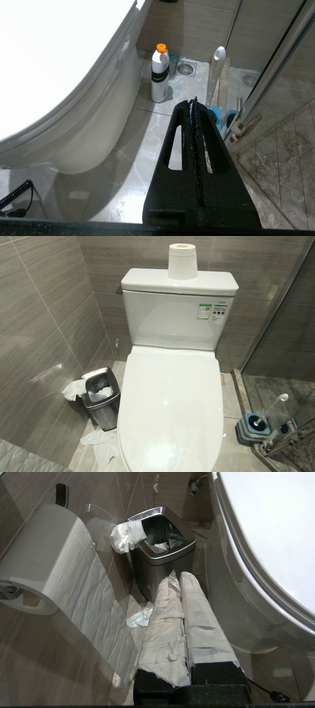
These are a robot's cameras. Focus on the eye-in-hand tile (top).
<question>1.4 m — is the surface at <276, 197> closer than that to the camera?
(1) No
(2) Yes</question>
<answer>2</answer>
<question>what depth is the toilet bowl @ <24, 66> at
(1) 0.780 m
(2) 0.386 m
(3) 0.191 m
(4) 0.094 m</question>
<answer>2</answer>
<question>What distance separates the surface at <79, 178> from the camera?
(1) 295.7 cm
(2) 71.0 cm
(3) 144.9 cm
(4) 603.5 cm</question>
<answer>2</answer>
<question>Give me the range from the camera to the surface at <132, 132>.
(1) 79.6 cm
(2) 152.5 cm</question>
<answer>1</answer>
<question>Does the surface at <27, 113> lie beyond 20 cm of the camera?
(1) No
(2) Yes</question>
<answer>2</answer>
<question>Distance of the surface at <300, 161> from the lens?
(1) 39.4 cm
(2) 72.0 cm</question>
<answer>2</answer>
